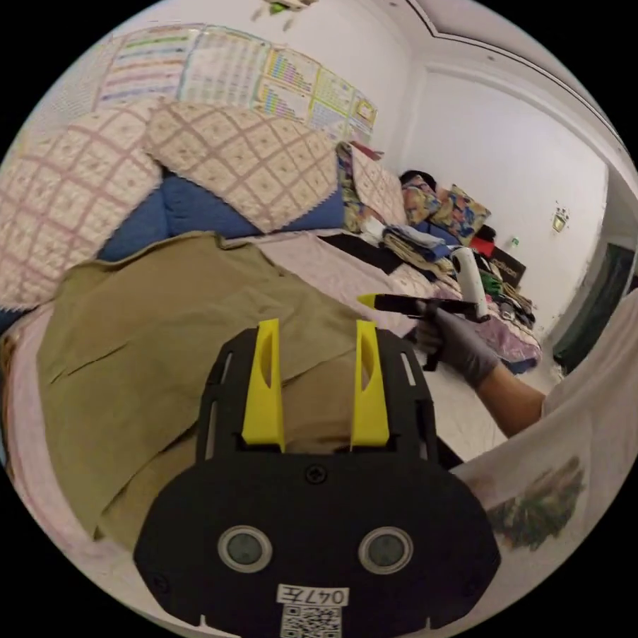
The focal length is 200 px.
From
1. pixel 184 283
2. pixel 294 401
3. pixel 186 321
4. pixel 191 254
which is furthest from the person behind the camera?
pixel 191 254

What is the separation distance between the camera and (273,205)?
1.422 meters

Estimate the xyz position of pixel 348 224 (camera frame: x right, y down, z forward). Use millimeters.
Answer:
(373, -1196, 2350)

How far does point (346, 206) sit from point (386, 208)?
883 millimetres

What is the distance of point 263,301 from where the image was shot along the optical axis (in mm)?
834

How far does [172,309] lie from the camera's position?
0.674m

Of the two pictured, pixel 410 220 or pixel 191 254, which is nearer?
pixel 191 254

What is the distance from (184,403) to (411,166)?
5263 millimetres

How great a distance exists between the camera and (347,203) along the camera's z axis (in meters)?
2.269

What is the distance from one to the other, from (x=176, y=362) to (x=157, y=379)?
8.2cm

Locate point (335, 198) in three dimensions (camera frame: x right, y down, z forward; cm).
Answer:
(17.6, -132.2, 195.8)

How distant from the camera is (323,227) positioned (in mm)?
2033

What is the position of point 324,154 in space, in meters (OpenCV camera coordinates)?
(0.056, -1.728, 1.684)

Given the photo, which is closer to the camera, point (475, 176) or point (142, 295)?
point (142, 295)

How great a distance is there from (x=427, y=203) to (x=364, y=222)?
79.14 inches

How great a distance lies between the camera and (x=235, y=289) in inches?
34.25

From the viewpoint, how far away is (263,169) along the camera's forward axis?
126.9 cm

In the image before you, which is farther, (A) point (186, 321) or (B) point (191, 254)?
(B) point (191, 254)

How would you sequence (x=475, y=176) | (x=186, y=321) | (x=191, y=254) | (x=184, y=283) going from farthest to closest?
(x=475, y=176) → (x=191, y=254) → (x=184, y=283) → (x=186, y=321)

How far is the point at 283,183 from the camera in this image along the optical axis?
143.1 cm

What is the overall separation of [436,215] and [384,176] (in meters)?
1.509

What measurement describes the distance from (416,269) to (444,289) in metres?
0.396

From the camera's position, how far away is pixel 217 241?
3.927 ft
